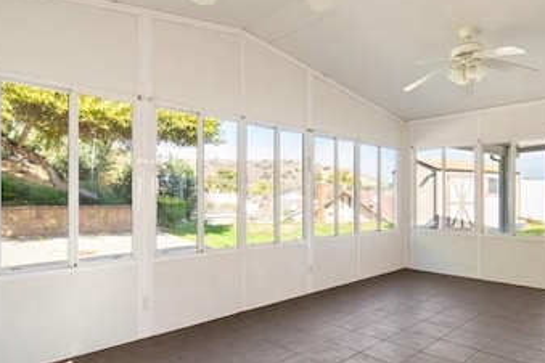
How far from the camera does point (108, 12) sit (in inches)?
156

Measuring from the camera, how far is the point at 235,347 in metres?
3.58

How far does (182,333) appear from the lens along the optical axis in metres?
4.07

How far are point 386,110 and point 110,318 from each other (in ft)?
17.3

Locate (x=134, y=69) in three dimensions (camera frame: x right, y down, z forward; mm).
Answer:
(-1301, -1072, 4079)

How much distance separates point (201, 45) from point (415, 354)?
12.8 feet

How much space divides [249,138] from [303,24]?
1.47 metres

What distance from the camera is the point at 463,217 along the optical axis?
6.22m

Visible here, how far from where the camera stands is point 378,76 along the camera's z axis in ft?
17.9

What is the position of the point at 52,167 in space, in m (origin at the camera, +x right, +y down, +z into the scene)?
(-1.89, -0.09, 3.70)

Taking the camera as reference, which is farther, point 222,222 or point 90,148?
point 222,222

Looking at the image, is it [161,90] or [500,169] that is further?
[500,169]

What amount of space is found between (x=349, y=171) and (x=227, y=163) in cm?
235

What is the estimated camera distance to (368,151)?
653 cm

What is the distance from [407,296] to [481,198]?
2240 millimetres

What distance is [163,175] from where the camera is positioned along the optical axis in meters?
4.24

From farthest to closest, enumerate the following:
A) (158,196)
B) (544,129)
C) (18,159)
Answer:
(544,129) → (158,196) → (18,159)

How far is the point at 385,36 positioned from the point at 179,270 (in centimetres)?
349

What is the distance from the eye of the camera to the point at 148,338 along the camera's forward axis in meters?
3.96

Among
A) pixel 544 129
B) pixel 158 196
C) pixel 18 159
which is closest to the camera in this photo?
pixel 18 159

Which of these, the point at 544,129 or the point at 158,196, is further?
the point at 544,129

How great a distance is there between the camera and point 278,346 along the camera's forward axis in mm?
3546

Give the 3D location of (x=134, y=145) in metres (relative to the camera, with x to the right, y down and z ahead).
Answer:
(-1.32, -0.33, 4.07)
